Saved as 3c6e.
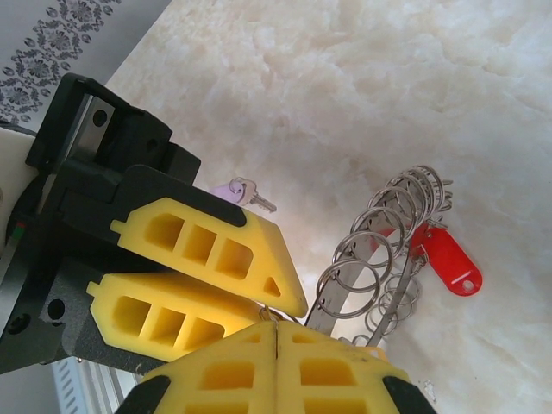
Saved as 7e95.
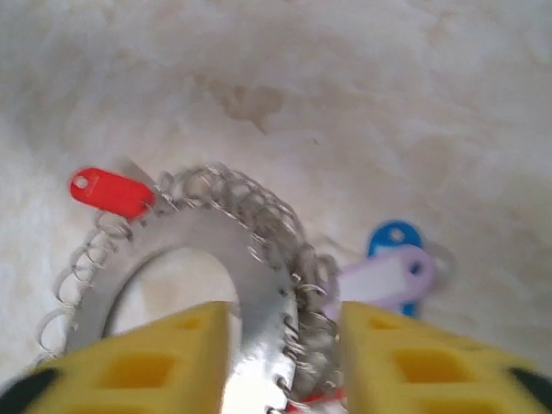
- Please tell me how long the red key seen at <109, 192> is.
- 5.1 cm
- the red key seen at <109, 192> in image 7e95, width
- 2.2 cm
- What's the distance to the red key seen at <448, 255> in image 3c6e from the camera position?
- 21.8 cm
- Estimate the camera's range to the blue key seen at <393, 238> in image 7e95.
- 18.2 cm
